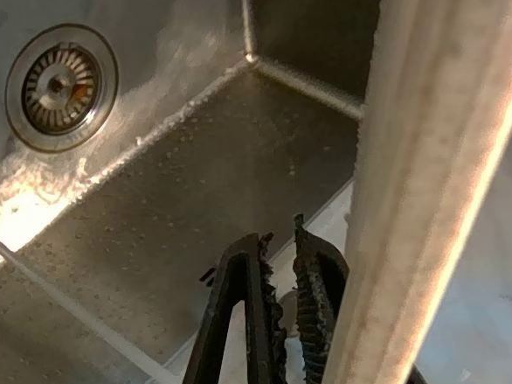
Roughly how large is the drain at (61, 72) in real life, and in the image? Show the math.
Real size ≈ 11.0 cm
Edge pixels: (61, 25), (61, 150)
Size in the image = 150 - 25 = 125 px
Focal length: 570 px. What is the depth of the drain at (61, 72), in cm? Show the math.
Depth = focal length × real size / size in the image = 570 × 11.0 / 125 = 50.2 cm
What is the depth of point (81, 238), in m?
0.547
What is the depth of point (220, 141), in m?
0.603
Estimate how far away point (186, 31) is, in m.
0.570
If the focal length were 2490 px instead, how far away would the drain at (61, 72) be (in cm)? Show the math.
Depth = focal length × real size / size in the image = 2490 × 11.0 / 125 = 219.1 cm
